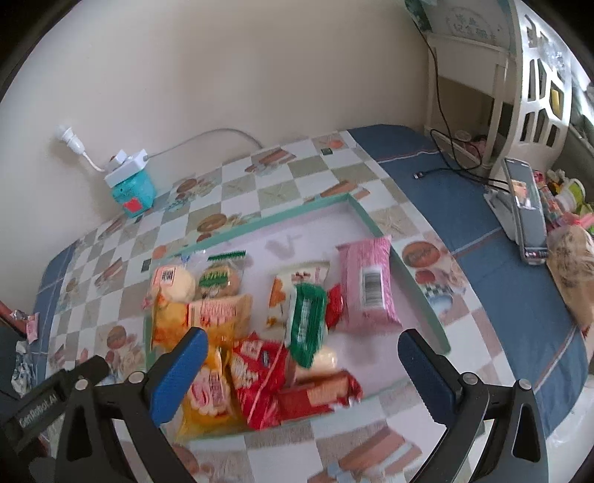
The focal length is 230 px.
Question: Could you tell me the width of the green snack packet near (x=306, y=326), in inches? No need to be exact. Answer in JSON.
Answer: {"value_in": 1}

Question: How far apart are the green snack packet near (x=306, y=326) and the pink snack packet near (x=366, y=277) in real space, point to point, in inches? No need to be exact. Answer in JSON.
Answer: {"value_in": 3}

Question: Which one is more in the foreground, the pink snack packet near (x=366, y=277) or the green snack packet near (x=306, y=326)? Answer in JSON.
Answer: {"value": "green snack packet"}

